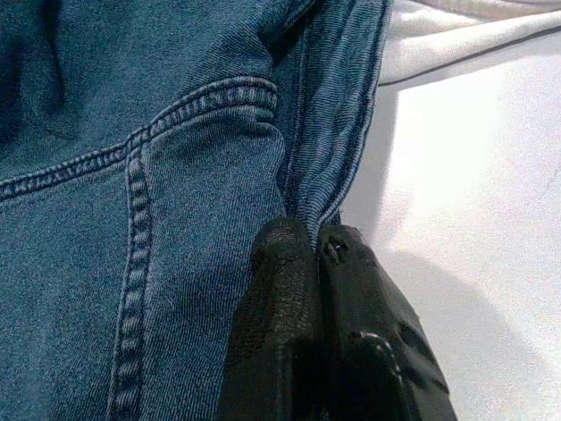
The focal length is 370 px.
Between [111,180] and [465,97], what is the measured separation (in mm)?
140

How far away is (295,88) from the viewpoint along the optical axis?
0.435ft

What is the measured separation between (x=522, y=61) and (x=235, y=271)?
141 mm

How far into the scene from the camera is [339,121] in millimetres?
122

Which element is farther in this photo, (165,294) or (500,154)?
(500,154)

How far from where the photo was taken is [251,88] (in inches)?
4.77

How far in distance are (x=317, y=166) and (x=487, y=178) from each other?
63mm

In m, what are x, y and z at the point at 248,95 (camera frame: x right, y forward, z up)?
(-0.010, 0.120, 0.038)

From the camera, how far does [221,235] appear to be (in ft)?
0.352

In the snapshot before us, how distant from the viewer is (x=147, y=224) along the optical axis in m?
0.117

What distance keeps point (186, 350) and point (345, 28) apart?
0.391ft

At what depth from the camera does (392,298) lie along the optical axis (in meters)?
0.066

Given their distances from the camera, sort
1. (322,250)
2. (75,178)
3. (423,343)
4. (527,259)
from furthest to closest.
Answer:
(75,178)
(527,259)
(322,250)
(423,343)

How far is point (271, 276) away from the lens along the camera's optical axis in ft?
0.227

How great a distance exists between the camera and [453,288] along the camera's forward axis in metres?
0.115

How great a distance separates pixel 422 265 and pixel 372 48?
3.05 inches

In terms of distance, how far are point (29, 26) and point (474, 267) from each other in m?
0.199

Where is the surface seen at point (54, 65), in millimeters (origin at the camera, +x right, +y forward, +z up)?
(-103, 164, 66)

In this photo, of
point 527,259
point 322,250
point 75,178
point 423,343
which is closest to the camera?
point 423,343

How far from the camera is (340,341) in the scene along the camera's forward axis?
60 mm

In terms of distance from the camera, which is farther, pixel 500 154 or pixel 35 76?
pixel 35 76

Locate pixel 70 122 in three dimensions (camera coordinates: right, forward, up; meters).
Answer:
(-0.091, 0.157, 0.038)

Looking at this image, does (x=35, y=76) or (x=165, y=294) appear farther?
(x=35, y=76)
